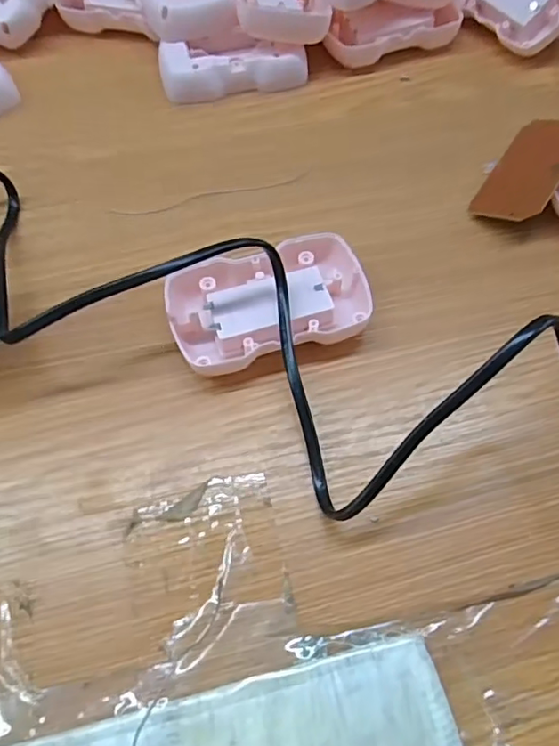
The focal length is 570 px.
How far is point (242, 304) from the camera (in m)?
0.253
